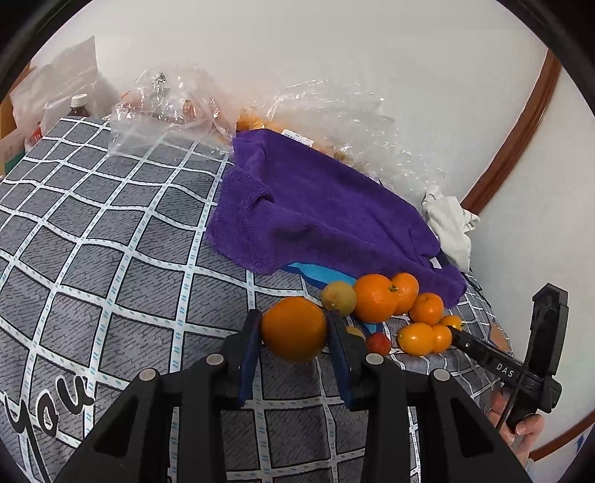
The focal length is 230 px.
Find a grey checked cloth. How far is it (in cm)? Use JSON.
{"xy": [111, 267], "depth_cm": 10.5}
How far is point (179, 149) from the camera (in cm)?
21.3
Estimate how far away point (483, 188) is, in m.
0.545
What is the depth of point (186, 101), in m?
0.228
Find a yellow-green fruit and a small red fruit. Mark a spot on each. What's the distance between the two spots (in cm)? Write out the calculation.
Yellow-green fruit: at (338, 297), depth ≈ 16.2 cm
Small red fruit: at (378, 343), depth ≈ 14.8 cm
Offset in the image plane ≈ 4.3 cm
Depth offset = 16.2 − 14.8 = 1.4 cm
Straight-line distance = √(offset in the image plane² + depth offset²) = √(4.3² + 1.4²) = 4.5 cm
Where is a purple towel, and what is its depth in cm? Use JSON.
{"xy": [316, 208], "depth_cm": 26.1}
